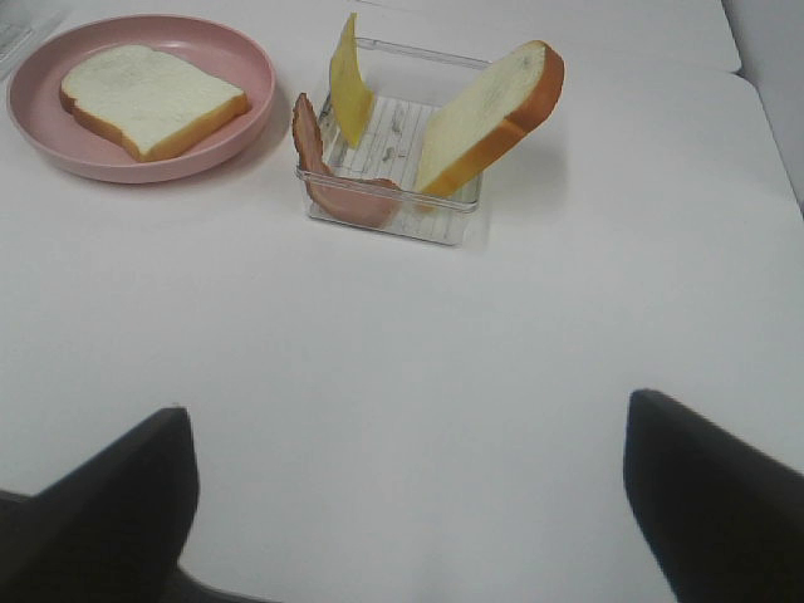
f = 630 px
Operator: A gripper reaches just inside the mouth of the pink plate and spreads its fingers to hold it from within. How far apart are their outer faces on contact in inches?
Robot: 7.7 in.
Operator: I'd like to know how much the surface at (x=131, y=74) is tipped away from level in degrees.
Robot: 0 degrees.
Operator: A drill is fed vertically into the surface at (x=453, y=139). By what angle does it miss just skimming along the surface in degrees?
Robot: 34 degrees.
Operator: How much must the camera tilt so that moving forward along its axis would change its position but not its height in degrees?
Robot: 52 degrees.
